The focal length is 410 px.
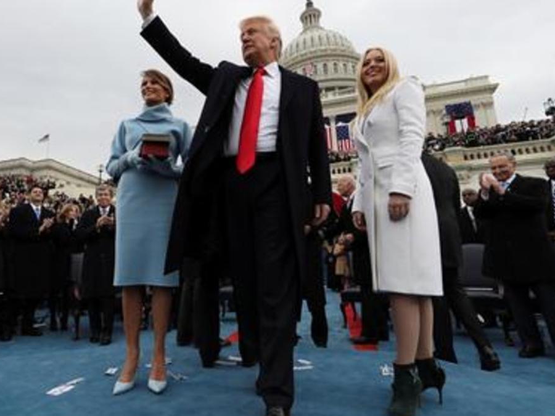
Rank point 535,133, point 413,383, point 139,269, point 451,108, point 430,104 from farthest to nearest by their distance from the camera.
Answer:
point 430,104, point 451,108, point 535,133, point 139,269, point 413,383

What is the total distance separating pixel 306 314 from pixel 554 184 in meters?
3.31

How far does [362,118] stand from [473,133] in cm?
2360

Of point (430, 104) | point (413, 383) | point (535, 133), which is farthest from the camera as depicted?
point (430, 104)

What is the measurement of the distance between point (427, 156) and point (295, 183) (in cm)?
185

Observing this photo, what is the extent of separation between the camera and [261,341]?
6.21 ft

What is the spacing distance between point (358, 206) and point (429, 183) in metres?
0.37

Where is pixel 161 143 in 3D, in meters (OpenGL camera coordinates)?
(-0.65, 0.36, -2.27)

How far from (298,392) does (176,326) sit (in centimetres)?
347

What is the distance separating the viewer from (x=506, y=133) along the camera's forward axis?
71.9 ft

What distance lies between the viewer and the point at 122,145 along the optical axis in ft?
8.66

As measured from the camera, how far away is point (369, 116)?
7.37 ft

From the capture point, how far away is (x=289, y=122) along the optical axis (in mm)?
2061

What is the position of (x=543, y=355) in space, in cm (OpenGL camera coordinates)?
(227, -127, -374)

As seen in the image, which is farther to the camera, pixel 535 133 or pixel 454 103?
pixel 454 103

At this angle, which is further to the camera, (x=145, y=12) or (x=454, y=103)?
(x=454, y=103)

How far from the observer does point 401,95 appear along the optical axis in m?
2.16

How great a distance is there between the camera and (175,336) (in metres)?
4.45

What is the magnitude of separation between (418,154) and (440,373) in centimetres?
108

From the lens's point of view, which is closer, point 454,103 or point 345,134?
point 345,134

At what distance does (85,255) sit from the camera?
4.59 m

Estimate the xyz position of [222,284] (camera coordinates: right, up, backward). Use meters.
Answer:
(-0.64, -0.88, -4.74)

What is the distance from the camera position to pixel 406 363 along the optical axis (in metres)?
1.93
